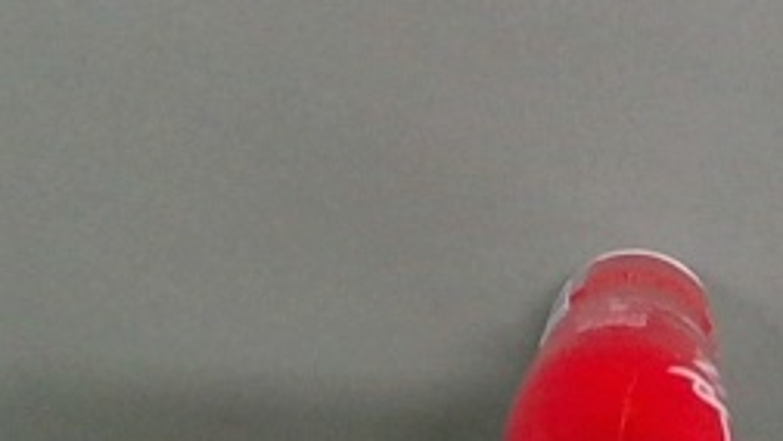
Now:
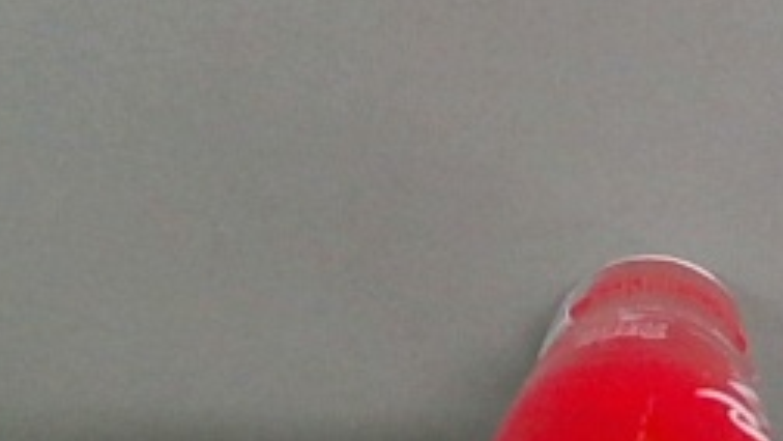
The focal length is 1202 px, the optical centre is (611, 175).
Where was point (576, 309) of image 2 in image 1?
[574, 296]
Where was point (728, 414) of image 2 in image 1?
[692, 387]
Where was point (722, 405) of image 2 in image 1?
[687, 379]
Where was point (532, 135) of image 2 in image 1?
[538, 150]
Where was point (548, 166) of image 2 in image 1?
[550, 176]
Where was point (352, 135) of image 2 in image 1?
[388, 147]
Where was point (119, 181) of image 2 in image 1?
[191, 183]
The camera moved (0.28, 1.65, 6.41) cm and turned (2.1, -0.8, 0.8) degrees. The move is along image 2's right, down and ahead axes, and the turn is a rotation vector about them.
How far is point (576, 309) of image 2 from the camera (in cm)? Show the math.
In image 1: (574, 296)
Lens distortion: small
Corrected for the turn = (574, 296) rotated by (-2.1, 0.8, -0.8) degrees = (593, 341)
Disparity in y = 341 − 309 = 32 px
Pixels from centre = 341 − 175 = 166 px
Depth = (focal length × move down − pixels from centre × move ahead) / disparity = (1202 × 1.65 − 166 × 6.41) / 32 = (1983.3 − 1064.06) / 32 = 919.24 / 32 = 28.7 cm
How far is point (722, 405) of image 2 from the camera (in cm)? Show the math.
In image 1: (687, 379)
Lens distortion: small
Corrected for the turn = (687, 379) rotated by (-2.1, 0.8, -0.8) degrees = (708, 424)
Disparity in y = 424 − 405 = 19 px
Pixels from centre = 424 − 175 = 249 px
Depth = (focal length × move down − pixels from centre × move ahead) / disparity = (1202 × 1.65 − 249 × 6.41) / 19 = (1983.3 − 1596.09) / 19 = 387.21 / 19 = 20.4 cm
